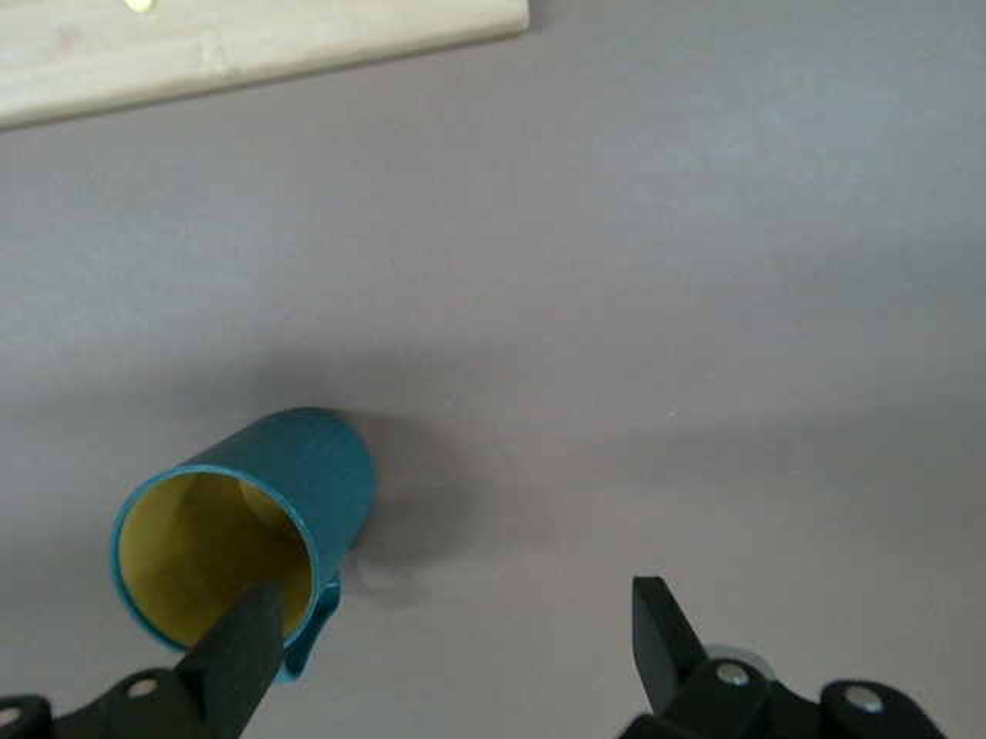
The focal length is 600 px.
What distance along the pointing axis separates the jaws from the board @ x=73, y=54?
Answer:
Around 12 centimeters forward.
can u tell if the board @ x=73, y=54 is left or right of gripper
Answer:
Left.
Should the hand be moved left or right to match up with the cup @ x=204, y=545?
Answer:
The cup @ x=204, y=545? left.
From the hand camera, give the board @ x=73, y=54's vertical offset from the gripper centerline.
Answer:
Move 19 centimeters up.
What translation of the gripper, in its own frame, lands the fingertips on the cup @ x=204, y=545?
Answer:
You'd move 12 centimeters left, 3 centimeters down and 11 centimeters forward.
